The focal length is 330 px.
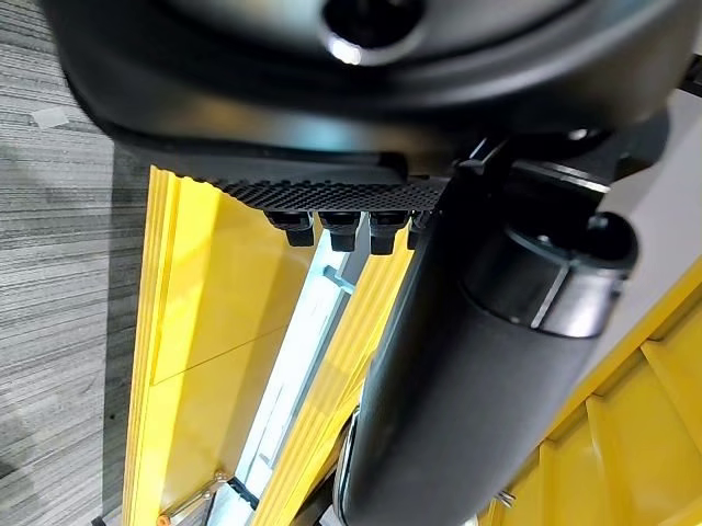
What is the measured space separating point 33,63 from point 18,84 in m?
0.036

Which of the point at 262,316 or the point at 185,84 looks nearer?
the point at 185,84

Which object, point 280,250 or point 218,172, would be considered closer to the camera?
point 218,172

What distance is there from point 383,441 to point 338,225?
93 mm

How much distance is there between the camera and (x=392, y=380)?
0.071 m

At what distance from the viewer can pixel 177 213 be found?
0.539m

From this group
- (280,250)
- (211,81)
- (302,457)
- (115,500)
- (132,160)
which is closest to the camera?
(211,81)

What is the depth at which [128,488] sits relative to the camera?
83.5 centimetres

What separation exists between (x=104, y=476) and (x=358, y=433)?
1433 millimetres

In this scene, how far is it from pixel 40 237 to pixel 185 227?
0.252 metres

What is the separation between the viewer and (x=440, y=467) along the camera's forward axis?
72mm

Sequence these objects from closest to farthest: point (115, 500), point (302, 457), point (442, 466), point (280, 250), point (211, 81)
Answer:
point (211, 81)
point (442, 466)
point (302, 457)
point (280, 250)
point (115, 500)

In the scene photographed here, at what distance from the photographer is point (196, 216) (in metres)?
0.567

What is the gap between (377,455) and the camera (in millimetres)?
79

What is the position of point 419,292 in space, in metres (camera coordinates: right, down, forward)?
(0.011, 0.003, 0.064)

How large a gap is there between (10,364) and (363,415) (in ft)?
2.975

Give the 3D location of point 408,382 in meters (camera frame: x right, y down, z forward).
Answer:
(0.009, 0.022, 0.067)

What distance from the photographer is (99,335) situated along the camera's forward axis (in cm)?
77.1

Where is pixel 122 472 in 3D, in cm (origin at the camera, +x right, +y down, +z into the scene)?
(-83.6, 67.6, 113.1)

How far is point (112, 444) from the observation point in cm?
100.8

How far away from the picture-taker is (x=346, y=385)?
44.2 centimetres

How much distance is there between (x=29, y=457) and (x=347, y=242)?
1.130 metres

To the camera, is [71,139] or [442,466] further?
[71,139]
